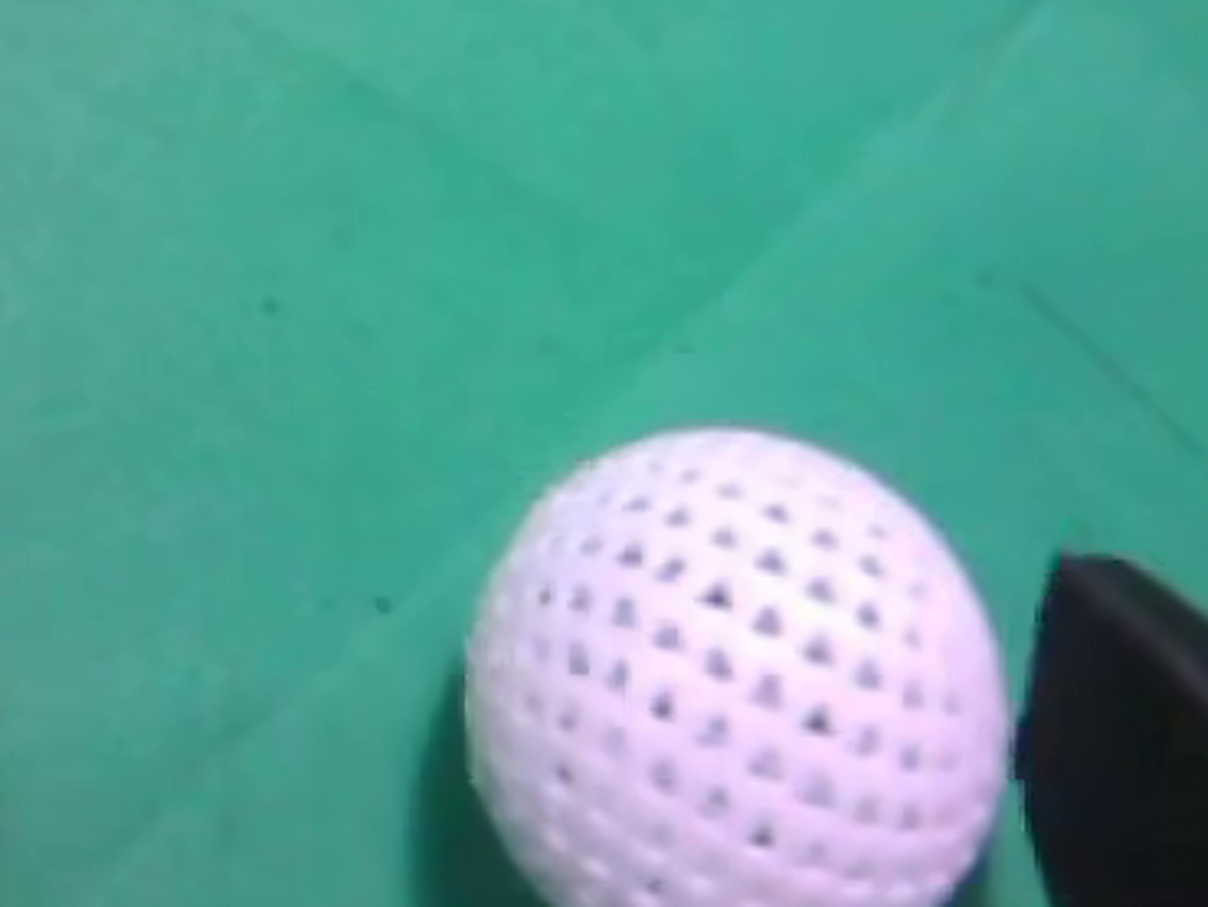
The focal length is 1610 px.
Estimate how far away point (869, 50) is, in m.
0.148
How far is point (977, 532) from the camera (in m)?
0.149
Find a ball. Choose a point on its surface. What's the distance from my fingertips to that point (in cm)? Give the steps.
Where the fingertips would meet: pixel (514, 676), depth ≈ 12.0 cm
Ball: pixel (738, 705), depth ≈ 10.8 cm
Ahead = object depth − fingertip depth = 10.8 − 12.0 = -1.2 cm
Right of the fingertips ≈ 1.5 cm
Down from the fingertips ≈ -0.1 cm
Distance = √(ahead² + right² + down²) = √((-1.2)² + 1.5² + (-0.1)²) = 1.9 cm
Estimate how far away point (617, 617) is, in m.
0.110
